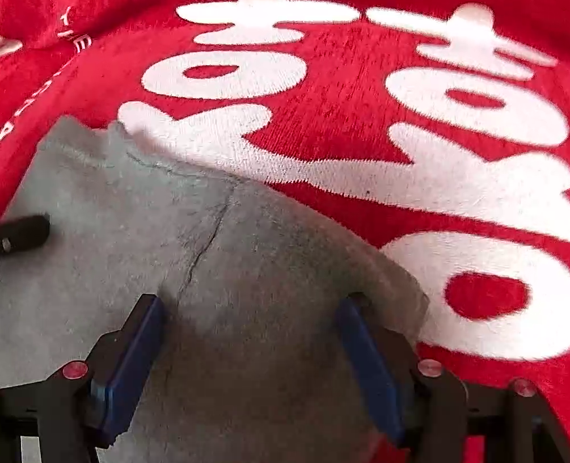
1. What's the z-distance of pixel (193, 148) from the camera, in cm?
The depth is 20.3 centimeters.
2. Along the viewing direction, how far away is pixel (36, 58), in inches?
About 14.4 inches from the camera.
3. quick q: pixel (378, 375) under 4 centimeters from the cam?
nope
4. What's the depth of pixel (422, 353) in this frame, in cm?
It's 13.3 centimeters away.
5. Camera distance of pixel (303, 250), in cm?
Close to 13.1 centimeters.
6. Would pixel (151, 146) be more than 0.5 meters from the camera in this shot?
nope
